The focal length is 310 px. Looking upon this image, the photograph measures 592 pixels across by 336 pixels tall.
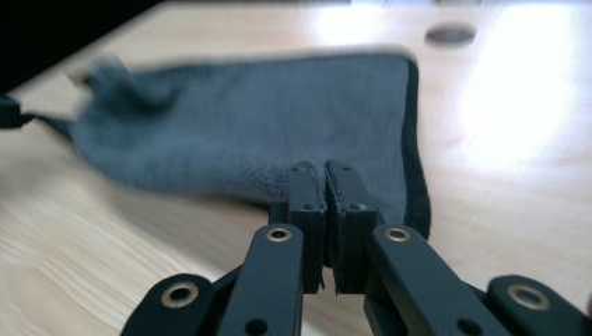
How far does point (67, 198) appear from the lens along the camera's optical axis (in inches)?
9.89

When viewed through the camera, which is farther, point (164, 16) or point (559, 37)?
point (164, 16)

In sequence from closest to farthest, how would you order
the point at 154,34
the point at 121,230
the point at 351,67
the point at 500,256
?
the point at 500,256 → the point at 121,230 → the point at 351,67 → the point at 154,34

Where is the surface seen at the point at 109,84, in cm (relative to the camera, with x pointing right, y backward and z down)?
(-17.5, -28.3, -7.8)

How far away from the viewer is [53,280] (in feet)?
0.653

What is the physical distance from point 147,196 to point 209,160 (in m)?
0.064

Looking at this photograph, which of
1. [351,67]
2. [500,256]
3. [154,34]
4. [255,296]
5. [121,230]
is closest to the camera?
[255,296]

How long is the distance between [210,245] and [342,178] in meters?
0.134

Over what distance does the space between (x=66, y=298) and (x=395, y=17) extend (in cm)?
39.5

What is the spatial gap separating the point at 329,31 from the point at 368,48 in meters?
0.066

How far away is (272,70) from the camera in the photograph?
0.307 m

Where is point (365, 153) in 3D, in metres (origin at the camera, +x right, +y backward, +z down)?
(0.048, -0.208, -0.010)

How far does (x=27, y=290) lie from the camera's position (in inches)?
7.80

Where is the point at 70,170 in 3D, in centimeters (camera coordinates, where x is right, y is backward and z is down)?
(-20.6, -27.5, 0.2)

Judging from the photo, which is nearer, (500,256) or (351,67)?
(500,256)

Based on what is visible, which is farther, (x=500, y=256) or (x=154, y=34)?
(x=154, y=34)

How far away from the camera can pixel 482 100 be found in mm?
233

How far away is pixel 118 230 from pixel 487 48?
345 millimetres

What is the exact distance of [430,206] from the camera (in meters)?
0.179

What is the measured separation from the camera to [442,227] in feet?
0.564

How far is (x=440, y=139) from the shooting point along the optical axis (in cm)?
21.5

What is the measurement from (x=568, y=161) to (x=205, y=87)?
0.290 meters

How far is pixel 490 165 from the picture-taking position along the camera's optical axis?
19.2 cm
